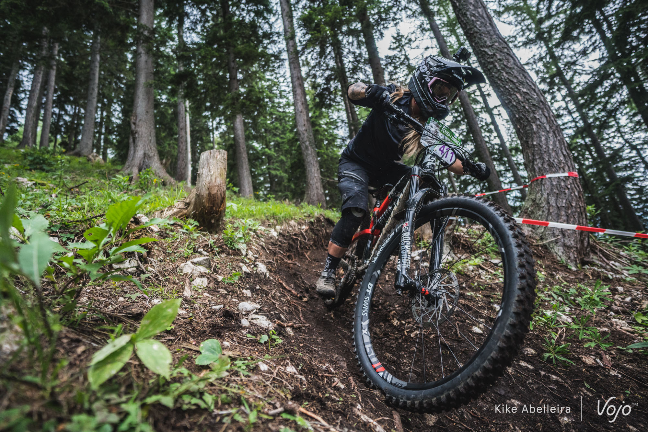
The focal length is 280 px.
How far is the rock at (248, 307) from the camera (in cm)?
206.1
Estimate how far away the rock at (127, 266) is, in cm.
194.4
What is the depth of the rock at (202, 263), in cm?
241.0
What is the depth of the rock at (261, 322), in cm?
192.4
